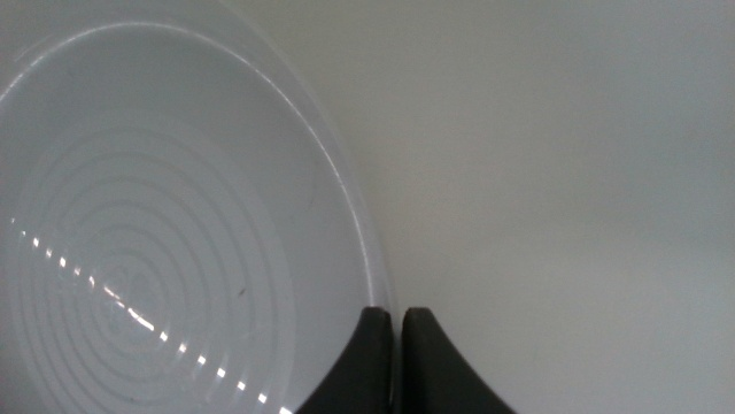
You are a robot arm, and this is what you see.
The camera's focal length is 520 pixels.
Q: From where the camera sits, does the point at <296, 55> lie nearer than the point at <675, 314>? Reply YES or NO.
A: NO.
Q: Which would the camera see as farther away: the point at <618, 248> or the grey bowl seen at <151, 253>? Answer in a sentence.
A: Depth comparison of the point at <618, 248> and the grey bowl seen at <151, 253>: the farther is the grey bowl seen at <151, 253>.
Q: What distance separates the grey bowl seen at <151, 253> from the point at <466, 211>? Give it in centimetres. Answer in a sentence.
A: The grey bowl seen at <151, 253> and the point at <466, 211> are 9.8 cm apart.
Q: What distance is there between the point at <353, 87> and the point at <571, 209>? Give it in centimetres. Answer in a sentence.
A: Going straight from the point at <353, 87> to the point at <571, 209> covers 7.3 cm.
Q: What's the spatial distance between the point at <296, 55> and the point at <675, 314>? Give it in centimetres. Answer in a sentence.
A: The straight-line distance between the point at <296, 55> and the point at <675, 314> is 13.2 cm.
